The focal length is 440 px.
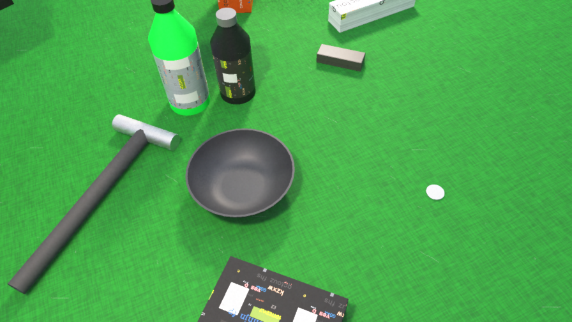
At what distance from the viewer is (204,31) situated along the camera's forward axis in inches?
34.53

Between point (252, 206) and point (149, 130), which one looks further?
point (149, 130)

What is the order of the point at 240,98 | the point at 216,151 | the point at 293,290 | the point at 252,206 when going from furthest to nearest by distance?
the point at 240,98 → the point at 216,151 → the point at 252,206 → the point at 293,290

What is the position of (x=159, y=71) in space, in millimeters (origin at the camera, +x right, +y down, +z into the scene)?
(-194, -138, 679)

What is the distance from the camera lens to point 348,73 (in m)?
0.792

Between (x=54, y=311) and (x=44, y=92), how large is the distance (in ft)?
1.361

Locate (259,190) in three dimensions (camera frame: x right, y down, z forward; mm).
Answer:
(-38, 43, 640)

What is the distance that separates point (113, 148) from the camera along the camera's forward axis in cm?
70.1

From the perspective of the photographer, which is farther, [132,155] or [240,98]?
[240,98]

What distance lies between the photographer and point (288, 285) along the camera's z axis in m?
0.520

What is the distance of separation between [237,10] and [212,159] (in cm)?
39.4

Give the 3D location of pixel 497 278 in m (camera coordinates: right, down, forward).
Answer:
(0.267, 0.148, 0.555)

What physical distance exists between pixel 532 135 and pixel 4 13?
104.8 centimetres

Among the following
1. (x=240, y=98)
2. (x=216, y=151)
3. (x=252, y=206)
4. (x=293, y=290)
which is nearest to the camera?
(x=293, y=290)

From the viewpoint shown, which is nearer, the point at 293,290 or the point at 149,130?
the point at 293,290

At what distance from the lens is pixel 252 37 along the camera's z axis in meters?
0.862

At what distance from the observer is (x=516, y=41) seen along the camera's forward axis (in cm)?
83.2

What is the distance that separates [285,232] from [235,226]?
0.070m

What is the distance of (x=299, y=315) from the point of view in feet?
1.636

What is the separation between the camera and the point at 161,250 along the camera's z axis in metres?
0.591

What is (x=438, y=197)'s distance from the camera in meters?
0.628

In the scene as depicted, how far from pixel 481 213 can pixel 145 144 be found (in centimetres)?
50.7

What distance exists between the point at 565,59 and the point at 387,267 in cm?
54.6
